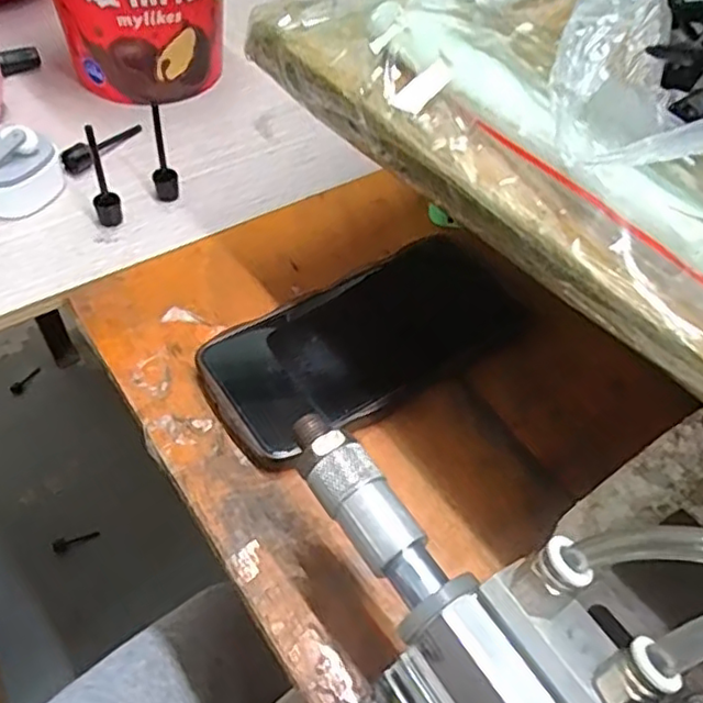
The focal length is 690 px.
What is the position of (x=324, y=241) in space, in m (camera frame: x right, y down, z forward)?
(-0.016, -0.066, 0.409)

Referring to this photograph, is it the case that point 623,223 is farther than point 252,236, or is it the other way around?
point 252,236

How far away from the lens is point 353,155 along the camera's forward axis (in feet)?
1.524

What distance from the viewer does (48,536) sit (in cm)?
102.6

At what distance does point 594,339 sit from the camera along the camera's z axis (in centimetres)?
37.5

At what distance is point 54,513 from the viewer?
1050mm

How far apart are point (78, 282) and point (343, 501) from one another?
0.761 ft

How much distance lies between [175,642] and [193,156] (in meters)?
0.319

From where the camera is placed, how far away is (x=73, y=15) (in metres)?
0.443

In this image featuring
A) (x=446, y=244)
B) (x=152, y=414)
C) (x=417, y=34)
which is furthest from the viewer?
(x=446, y=244)

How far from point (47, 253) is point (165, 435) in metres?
0.147

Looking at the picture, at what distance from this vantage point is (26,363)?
1.240 metres

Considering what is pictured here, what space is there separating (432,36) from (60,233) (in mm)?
251

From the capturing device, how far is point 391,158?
0.264 meters

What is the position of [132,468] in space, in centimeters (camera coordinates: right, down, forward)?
(-34.4, 18.3, 108.0)

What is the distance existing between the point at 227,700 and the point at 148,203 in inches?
12.12

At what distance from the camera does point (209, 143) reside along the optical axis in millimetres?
476

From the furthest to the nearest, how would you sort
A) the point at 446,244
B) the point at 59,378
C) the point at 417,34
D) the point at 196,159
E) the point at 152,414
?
the point at 59,378 → the point at 196,159 → the point at 446,244 → the point at 152,414 → the point at 417,34

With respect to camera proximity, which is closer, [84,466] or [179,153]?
[179,153]

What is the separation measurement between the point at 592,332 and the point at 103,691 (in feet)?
1.150

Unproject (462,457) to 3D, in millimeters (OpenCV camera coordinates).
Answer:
(53, 50, 326)

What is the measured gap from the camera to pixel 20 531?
3.380ft

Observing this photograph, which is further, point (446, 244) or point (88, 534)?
point (88, 534)
